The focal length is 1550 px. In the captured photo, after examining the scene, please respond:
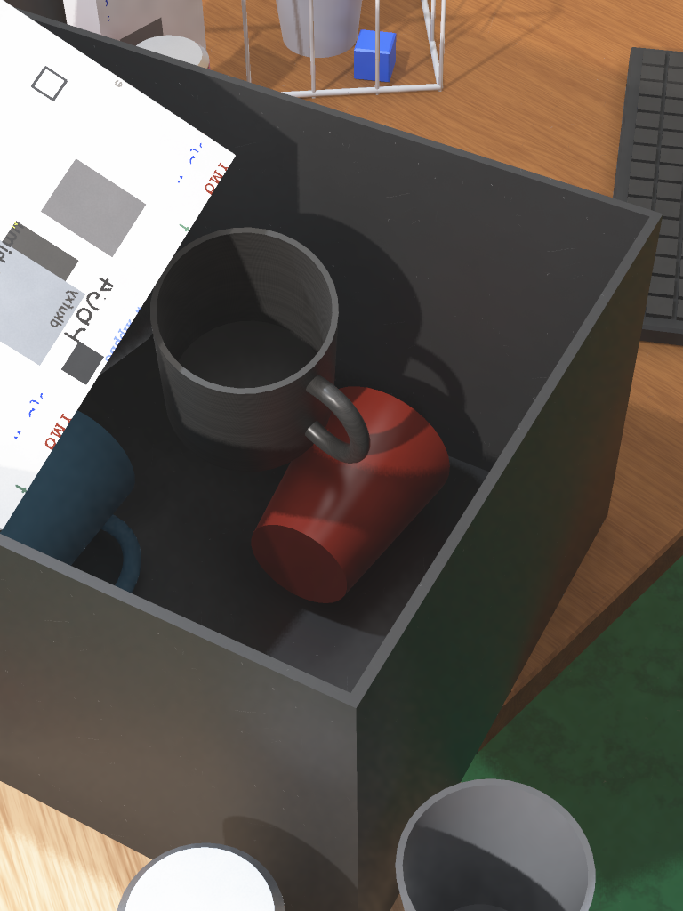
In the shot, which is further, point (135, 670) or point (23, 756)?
point (23, 756)

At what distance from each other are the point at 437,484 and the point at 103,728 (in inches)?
10.04

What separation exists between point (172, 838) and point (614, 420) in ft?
0.99

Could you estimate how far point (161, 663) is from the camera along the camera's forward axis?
1.951 ft

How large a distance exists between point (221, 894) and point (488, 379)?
346mm

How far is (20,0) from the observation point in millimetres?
1067

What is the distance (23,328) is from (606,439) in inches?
11.83

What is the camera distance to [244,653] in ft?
1.83

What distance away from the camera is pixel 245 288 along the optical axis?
81.1 centimetres

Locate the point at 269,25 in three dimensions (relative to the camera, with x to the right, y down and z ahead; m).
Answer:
(-0.056, -0.335, 1.209)

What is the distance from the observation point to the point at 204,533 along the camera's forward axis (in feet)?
2.86

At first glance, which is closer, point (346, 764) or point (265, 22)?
point (346, 764)

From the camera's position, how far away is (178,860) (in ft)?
2.01

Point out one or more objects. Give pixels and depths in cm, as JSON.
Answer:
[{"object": "block", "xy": [368, 55], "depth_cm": 114.2}, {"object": "mug", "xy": [252, 339], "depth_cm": 84.0}]

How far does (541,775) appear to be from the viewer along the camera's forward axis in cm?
149.8

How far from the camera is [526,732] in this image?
1.53 m

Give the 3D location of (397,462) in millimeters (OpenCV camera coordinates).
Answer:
(30, 4, 815)

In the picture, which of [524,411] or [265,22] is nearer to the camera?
[524,411]
